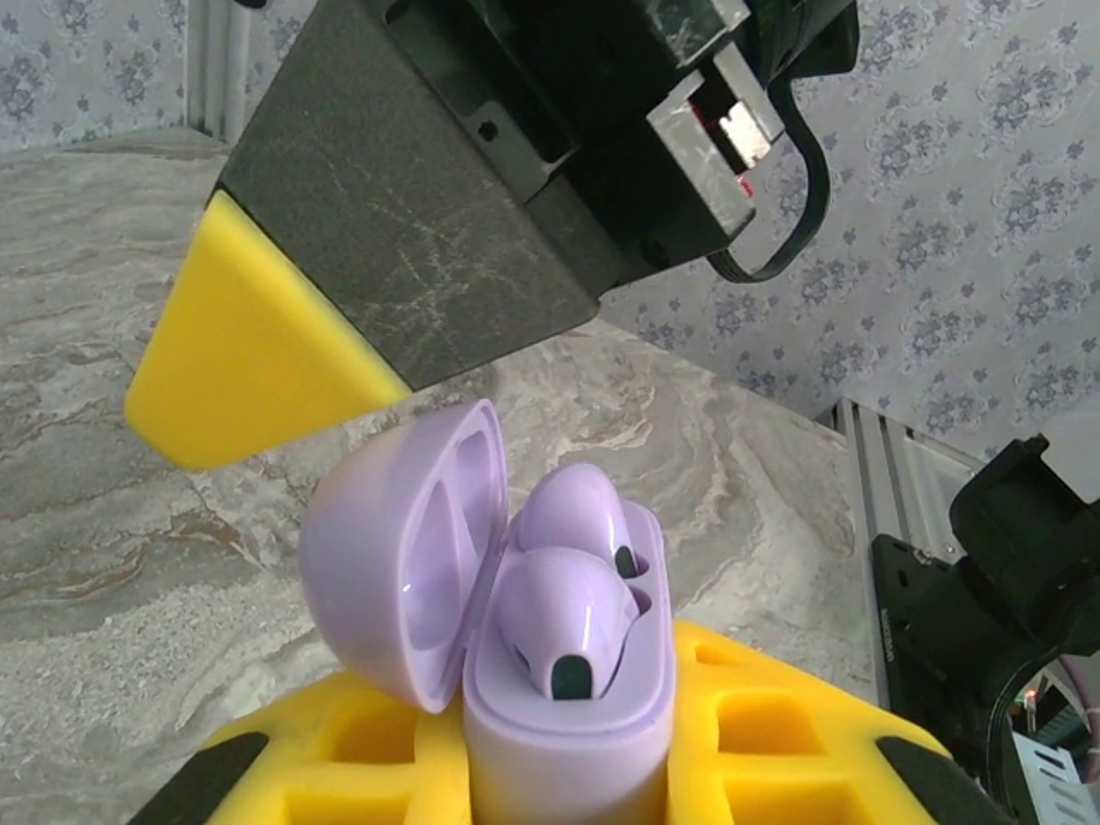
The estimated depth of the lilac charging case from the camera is 2.6 in.
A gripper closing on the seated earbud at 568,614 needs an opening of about 0.5 in.
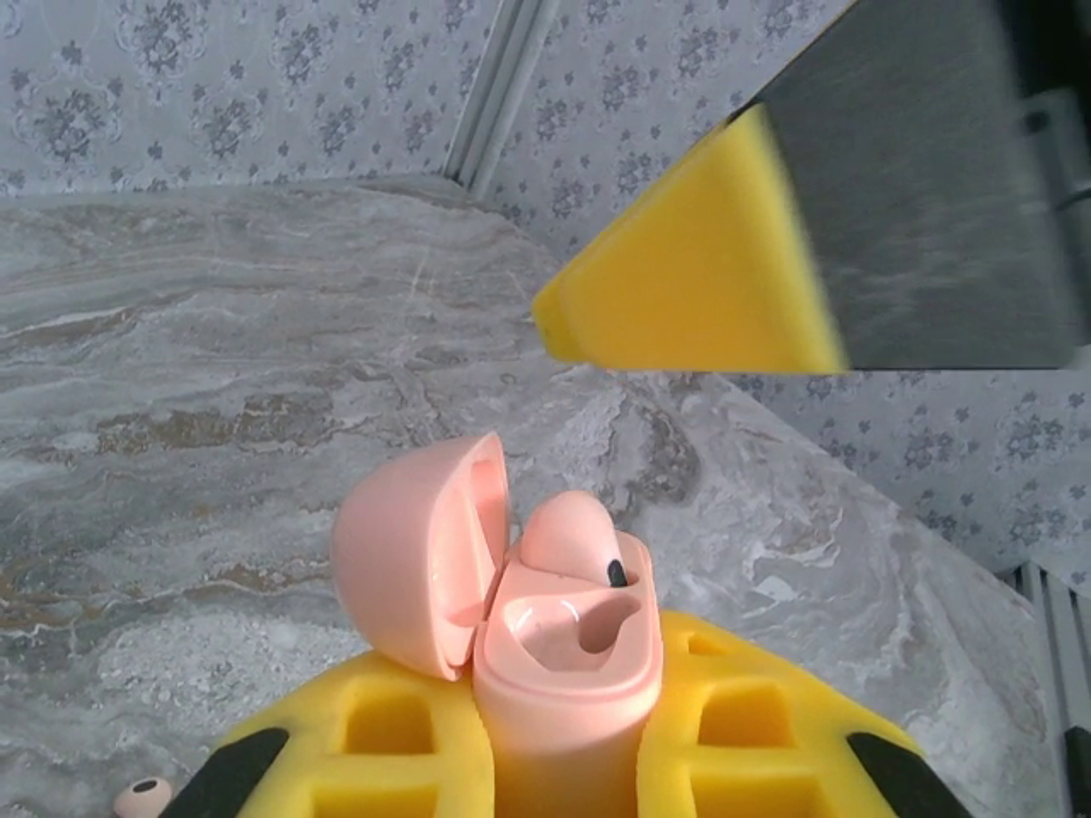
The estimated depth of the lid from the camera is 2.5 in.
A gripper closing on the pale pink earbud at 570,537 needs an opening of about 0.5 in.
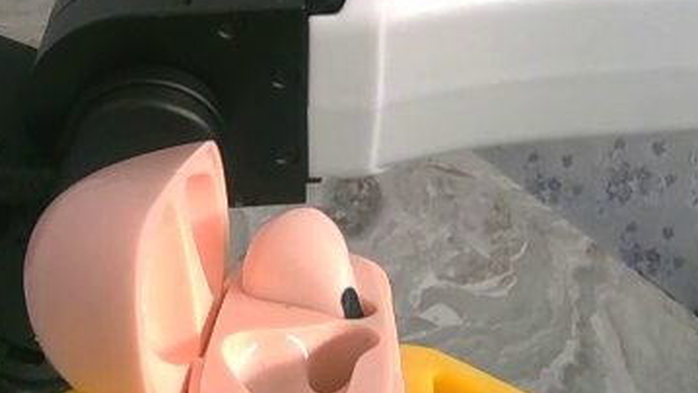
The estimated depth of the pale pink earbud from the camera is 3.4 in.
